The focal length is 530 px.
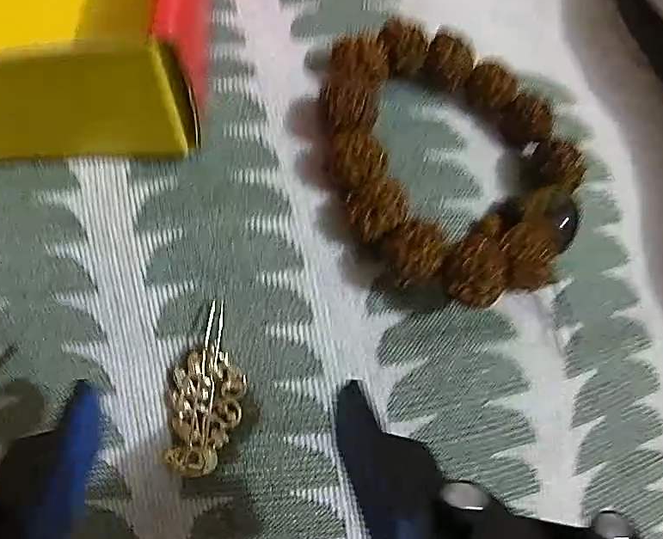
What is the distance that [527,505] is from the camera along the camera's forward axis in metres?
0.153

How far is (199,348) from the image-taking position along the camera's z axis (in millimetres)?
152

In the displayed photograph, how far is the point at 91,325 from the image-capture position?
0.150 metres

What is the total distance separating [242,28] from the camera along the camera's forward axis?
174 millimetres

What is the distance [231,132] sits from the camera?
16.4cm

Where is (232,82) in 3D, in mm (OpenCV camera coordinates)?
(-31, -63, 169)

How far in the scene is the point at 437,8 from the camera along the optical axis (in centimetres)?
19.4

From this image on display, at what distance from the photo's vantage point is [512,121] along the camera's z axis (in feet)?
0.568

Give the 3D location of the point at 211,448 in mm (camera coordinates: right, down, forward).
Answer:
(-34, 53, 147)

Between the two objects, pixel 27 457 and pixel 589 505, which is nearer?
pixel 27 457

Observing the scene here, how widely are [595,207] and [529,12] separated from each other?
3.61 inches

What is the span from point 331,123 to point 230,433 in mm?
99

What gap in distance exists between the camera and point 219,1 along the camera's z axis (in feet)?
0.578

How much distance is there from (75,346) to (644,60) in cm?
27.8

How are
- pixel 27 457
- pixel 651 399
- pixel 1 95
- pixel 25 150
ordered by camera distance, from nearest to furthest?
pixel 27 457
pixel 1 95
pixel 25 150
pixel 651 399

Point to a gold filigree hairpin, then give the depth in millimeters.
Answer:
(205, 413), 148 millimeters

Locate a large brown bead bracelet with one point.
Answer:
[446,164]

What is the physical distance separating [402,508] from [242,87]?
0.139m
